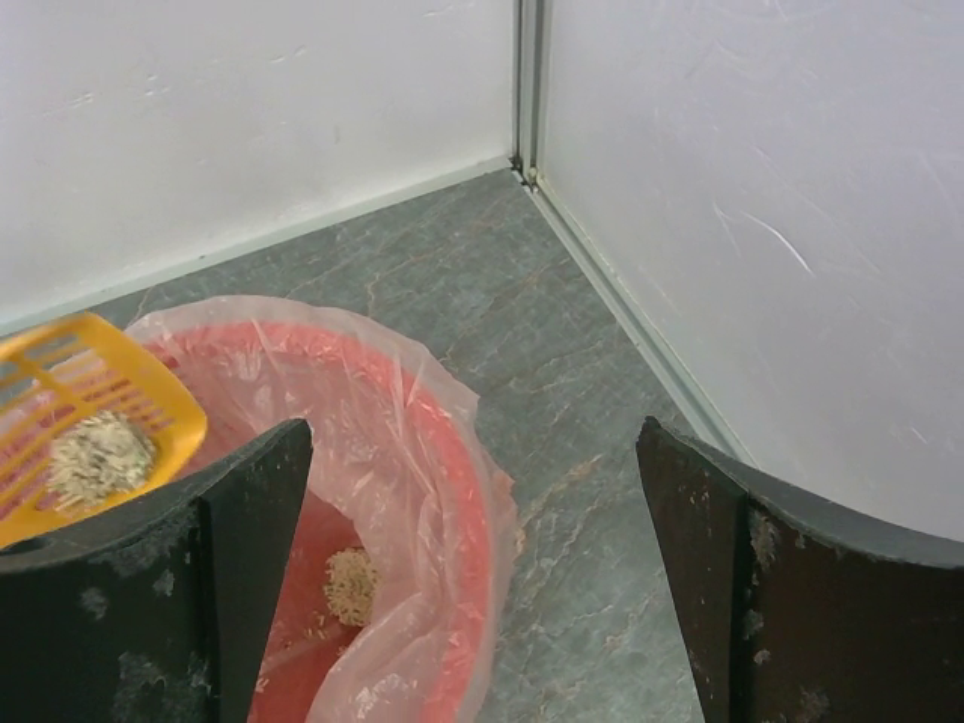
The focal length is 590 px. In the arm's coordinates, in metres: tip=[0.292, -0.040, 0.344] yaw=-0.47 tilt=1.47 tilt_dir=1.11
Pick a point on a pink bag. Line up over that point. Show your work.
Pink bag: pixel (443, 588)
Where the gripper would land: (490, 558)
Error right in the picture ~ -0.020 m
Error up in the picture ~ -0.010 m
Picture right, in the arm's axes = (cos(yaw), sin(yaw)) = (cos(-0.47), sin(-0.47)) = (0.892, -0.453)
Picture up, in the arm's axes = (-sin(yaw), cos(yaw)) = (0.453, 0.892)
Move = error right * picture right + error up * picture up = -0.020 * (0.892, -0.453) + (-0.010) * (0.453, 0.892) = (-0.022, 0.000) m
Goal = tip + move = (0.292, -0.040) + (-0.022, 0.000) = (0.270, -0.040) m
Distance to move = sqrt((-0.022)**2 + 0.000**2) = 0.022 m
Lined up already (within 0.02 m)? 0.022 >= 0.02, so no
